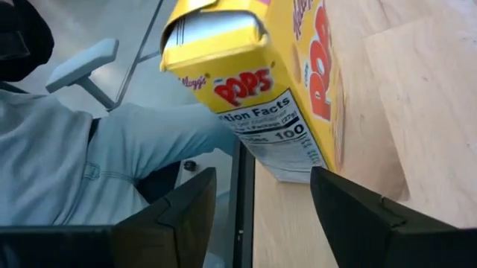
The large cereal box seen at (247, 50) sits 0.064 metres from the gripper's fingertips.
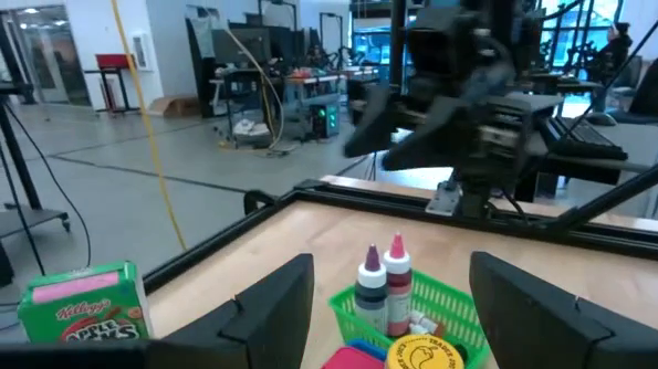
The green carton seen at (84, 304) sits 0.289 metres from the gripper's fingertips.
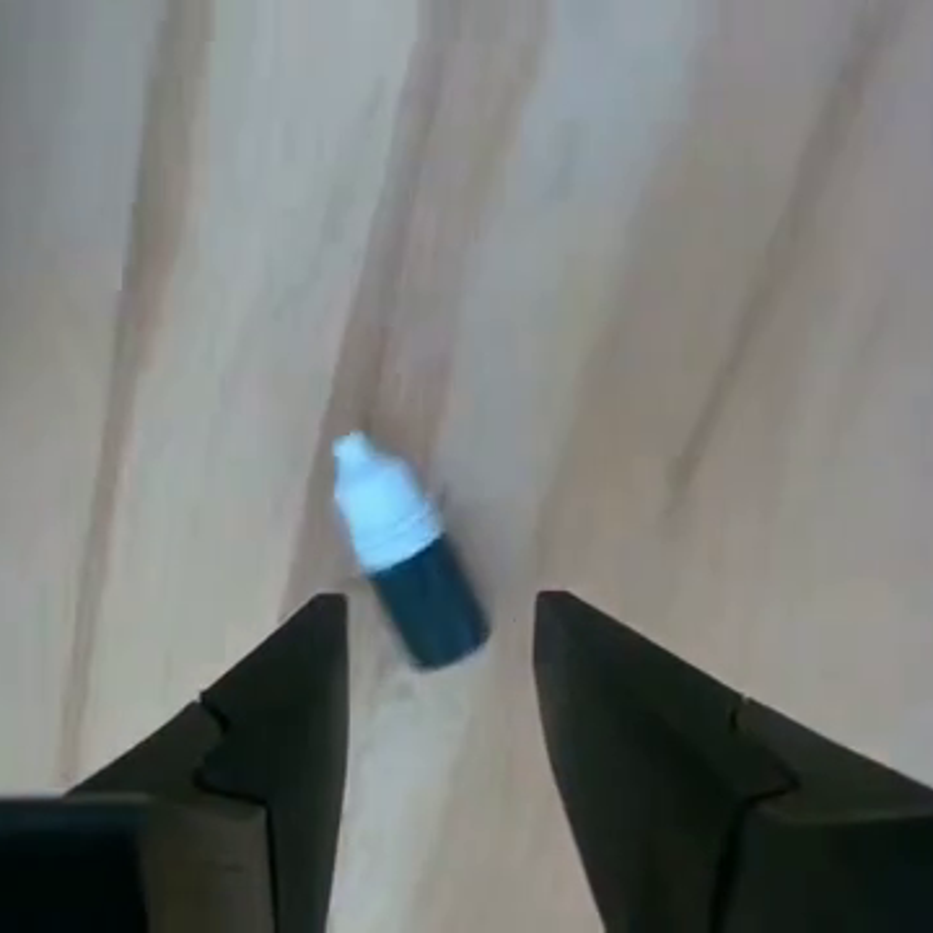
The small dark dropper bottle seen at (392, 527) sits 0.054 metres from the gripper's fingertips.
